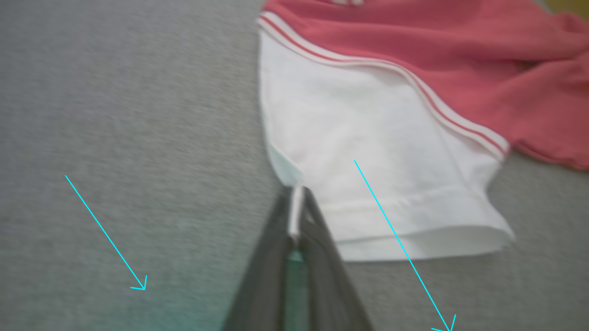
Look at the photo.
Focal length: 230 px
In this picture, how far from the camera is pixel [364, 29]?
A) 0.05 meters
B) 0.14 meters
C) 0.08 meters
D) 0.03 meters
B
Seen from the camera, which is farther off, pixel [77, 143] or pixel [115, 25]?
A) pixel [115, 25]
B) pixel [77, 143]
A
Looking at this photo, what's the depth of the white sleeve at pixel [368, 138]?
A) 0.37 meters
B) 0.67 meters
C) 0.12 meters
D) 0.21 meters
C
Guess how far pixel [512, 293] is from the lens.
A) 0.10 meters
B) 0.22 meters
A
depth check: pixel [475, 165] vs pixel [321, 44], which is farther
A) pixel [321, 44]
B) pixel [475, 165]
A
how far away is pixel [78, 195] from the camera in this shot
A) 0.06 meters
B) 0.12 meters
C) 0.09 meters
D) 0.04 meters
C
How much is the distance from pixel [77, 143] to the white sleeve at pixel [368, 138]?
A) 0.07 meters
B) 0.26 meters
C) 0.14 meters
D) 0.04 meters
C
